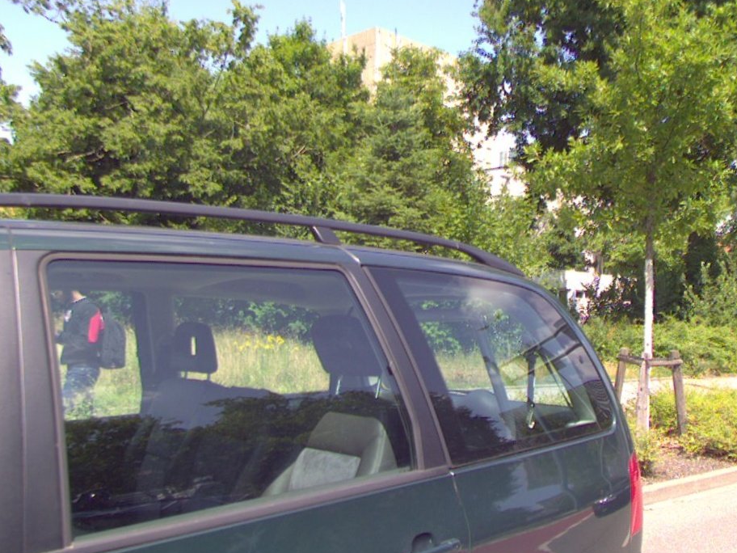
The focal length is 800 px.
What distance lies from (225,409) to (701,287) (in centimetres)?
2485

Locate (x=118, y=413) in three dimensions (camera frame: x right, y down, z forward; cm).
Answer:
(-99, 52, 316)

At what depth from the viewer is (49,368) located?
173cm

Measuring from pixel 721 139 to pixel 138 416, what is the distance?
2398cm

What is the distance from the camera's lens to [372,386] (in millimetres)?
3758

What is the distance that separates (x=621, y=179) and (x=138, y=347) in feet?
25.4

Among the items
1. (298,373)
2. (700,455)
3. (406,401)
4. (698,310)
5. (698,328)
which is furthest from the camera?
(698,310)

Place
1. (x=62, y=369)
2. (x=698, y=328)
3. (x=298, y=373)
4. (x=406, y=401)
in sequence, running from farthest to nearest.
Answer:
(x=698, y=328) → (x=406, y=401) → (x=298, y=373) → (x=62, y=369)

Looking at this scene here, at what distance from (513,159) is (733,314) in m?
17.5

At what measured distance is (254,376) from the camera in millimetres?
2646

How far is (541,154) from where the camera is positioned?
28.4ft

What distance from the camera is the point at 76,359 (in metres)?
1.60

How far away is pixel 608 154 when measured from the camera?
8.72m

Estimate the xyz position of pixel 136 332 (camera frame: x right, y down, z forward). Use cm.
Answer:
(-48, 11, 164)

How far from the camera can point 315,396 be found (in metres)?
3.67

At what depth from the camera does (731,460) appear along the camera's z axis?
8.47 meters

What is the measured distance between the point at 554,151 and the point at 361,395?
5.66 meters

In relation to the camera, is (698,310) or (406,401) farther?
(698,310)

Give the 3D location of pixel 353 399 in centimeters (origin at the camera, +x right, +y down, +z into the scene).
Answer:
(-7, 56, 377)

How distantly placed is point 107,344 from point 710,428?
828 centimetres

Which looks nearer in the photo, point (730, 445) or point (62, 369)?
point (62, 369)

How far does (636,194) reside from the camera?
8795 mm
